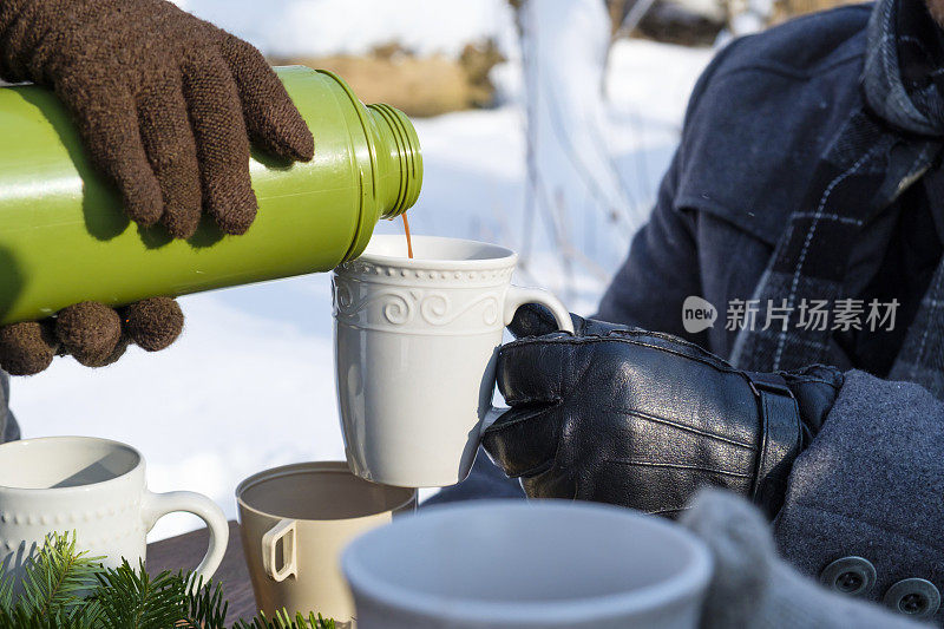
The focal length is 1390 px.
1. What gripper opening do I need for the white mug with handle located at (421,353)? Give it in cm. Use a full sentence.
The breadth of the white mug with handle located at (421,353) is about 10.2 cm.
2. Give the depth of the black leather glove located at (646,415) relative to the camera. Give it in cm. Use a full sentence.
Looking through the camera, the black leather glove located at (646,415) is about 57.2 cm away.
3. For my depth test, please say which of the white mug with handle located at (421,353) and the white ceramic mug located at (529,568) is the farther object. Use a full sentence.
Of the white mug with handle located at (421,353) and the white ceramic mug located at (529,568), the more remote from the camera is the white mug with handle.
